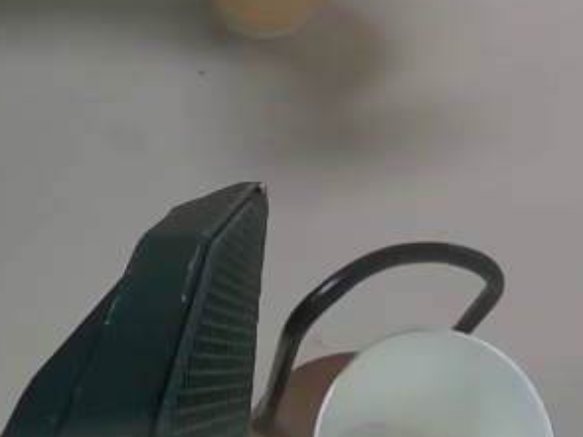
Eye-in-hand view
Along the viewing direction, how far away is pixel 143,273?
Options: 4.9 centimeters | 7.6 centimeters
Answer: 7.6 centimeters
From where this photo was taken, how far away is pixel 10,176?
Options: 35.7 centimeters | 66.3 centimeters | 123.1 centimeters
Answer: 35.7 centimeters
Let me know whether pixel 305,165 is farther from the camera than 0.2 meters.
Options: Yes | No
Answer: Yes
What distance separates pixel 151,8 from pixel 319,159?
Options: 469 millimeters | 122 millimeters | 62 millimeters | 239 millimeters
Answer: 122 millimeters
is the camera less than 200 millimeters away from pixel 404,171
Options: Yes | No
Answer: No
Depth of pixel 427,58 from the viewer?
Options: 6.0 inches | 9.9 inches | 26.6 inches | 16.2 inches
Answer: 16.2 inches
